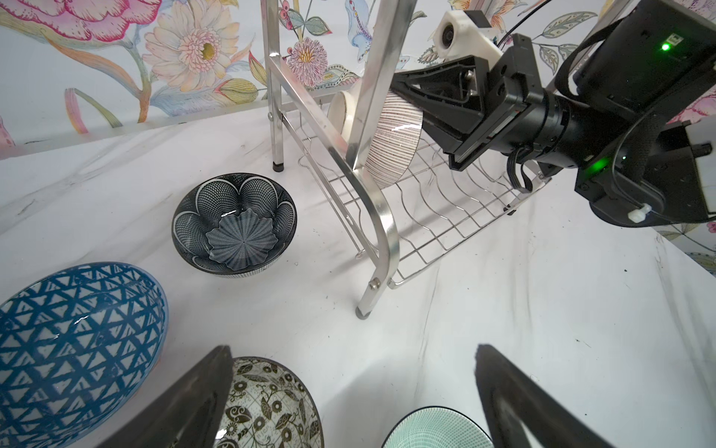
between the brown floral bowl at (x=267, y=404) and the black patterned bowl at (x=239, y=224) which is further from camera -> the black patterned bowl
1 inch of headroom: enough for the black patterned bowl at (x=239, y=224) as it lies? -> nope
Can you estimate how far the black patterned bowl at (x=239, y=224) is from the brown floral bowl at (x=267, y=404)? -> 6.9 inches
